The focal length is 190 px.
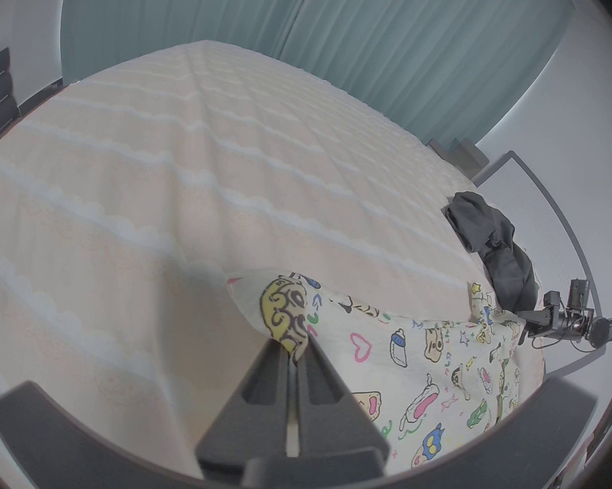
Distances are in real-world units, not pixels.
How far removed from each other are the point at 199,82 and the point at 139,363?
0.421 metres

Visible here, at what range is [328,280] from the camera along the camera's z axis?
16.5 cm

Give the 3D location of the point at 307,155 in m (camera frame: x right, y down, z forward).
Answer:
(0.003, -0.128, 0.256)

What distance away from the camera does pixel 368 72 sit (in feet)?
2.765

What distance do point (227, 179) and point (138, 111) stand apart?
0.182 metres

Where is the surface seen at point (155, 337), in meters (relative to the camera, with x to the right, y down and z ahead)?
(-0.087, 0.057, 0.086)

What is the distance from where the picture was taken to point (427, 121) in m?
1.121

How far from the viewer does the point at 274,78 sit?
1.392 ft

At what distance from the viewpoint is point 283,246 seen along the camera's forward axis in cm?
16.1

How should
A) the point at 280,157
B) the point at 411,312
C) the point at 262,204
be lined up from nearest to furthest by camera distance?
the point at 262,204 < the point at 411,312 < the point at 280,157

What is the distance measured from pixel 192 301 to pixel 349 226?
0.568 feet

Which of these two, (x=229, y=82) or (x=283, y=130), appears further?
(x=229, y=82)

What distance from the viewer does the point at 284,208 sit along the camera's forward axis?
7.23 inches

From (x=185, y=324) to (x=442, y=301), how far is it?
0.993 feet

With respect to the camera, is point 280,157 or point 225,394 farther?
point 280,157

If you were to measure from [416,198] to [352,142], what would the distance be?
0.607ft

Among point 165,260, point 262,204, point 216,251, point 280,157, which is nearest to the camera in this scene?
point 165,260

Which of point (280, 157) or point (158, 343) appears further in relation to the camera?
point (280, 157)

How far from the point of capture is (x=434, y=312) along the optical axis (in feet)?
0.703

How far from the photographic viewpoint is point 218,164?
17.2cm

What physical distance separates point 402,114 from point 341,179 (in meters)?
1.311

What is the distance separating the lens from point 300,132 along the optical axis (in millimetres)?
286

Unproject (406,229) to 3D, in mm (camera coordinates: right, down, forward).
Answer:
(159, -23, 282)
